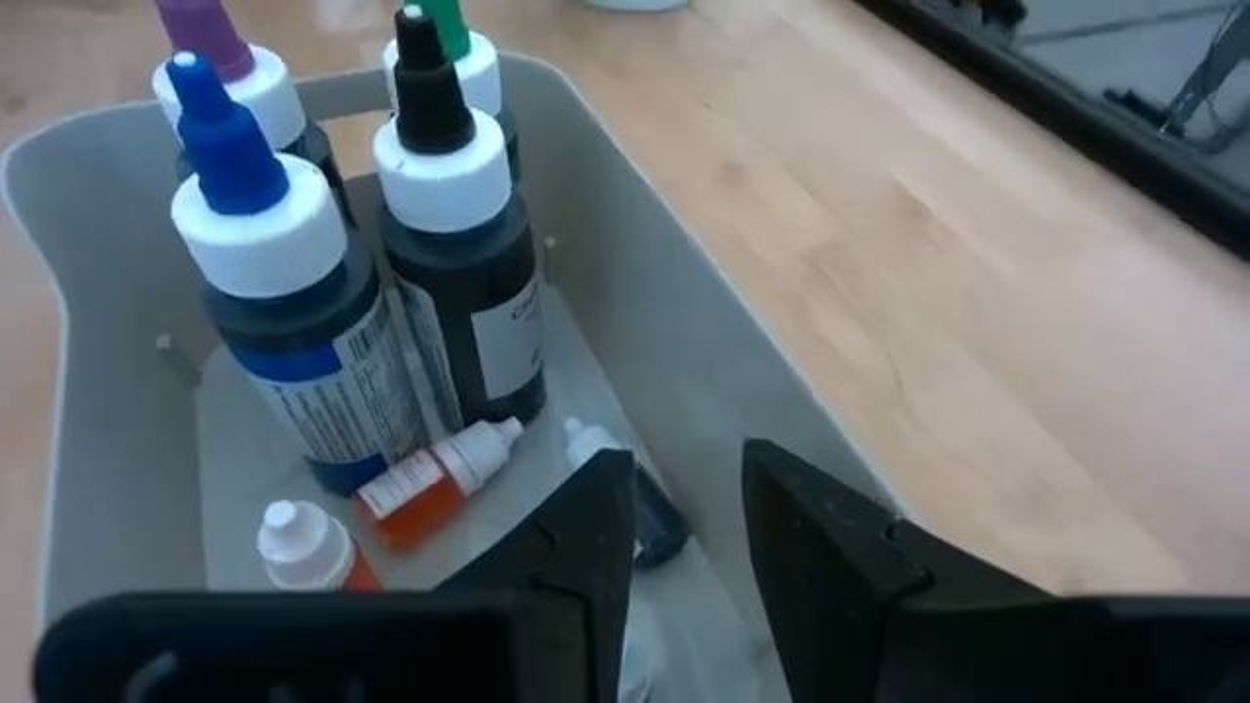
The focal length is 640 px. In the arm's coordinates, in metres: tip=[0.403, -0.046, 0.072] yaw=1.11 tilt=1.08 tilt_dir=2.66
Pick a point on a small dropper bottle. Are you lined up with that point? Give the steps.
Small dropper bottle: pixel (434, 479)
Where the gripper would land if lowered straight down: (659, 619)
Gap right in the picture ≈ -0.061 m
Gap up in the picture ≈ 0.030 m
Picture right, in the arm's axes = (cos(yaw), sin(yaw)) = (cos(1.11), sin(1.11)) = (0.445, 0.896)
Picture up, in the arm's axes = (-sin(yaw), cos(yaw)) = (-0.896, 0.445)
Move = gap right · picture right + gap up · picture up = -0.061 · (0.445, 0.896) + 0.030 · (-0.896, 0.445) = (-0.054, -0.041) m
New position = tip + move = (0.403, -0.046) + (-0.054, -0.041) = (0.349, -0.087) m
Length of the move = √((-0.054)² + (-0.041)²) = 0.068 m
Lined up (within 0.02 m)? 0.068 ≥ 0.02, so no
